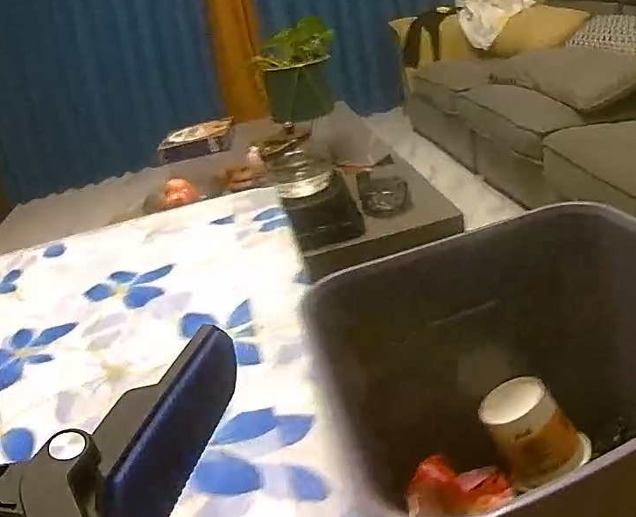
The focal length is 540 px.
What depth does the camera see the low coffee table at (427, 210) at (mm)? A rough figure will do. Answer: About 1102 millimetres.
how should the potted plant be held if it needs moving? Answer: by the pot, kept upright
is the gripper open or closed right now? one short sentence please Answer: can't tell, since only one of its jaws is clearly in view.
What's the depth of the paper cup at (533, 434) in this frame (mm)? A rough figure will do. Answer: 372 millimetres.
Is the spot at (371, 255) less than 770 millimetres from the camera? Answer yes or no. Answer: No
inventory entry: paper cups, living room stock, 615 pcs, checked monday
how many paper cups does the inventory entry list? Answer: 615 pcs
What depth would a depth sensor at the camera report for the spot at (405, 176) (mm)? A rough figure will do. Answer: The depth is 1296 millimetres.
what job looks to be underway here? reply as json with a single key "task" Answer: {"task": "putting trash in the bin"}
